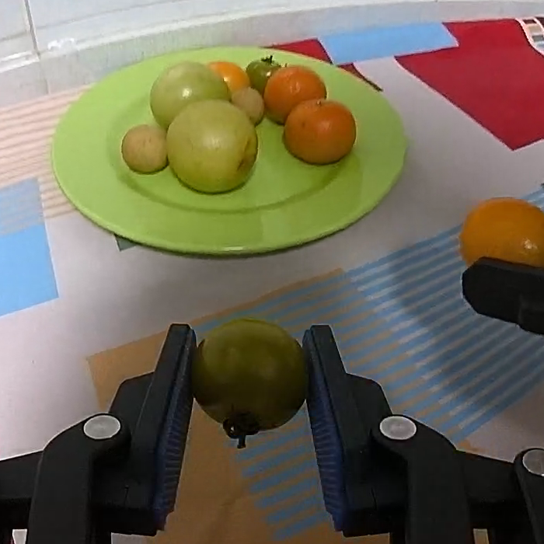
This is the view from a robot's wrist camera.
> Which is closer: the green tomato, the green plate?
the green tomato
> Before the grasp: does the green tomato fit within a 10 millimeters grip aperture?
no
